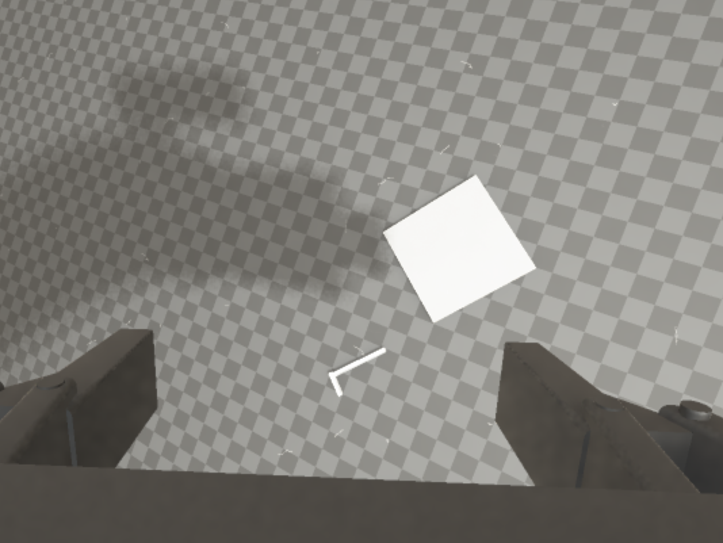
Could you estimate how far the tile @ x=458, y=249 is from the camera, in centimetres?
about 26.2 cm
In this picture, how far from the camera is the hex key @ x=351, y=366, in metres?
about 0.272 m
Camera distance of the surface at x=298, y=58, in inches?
about 12.1 in
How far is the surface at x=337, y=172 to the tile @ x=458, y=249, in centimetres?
about 8.5 cm
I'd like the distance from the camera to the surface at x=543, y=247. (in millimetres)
about 253 mm
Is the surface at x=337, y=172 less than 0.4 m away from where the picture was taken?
yes
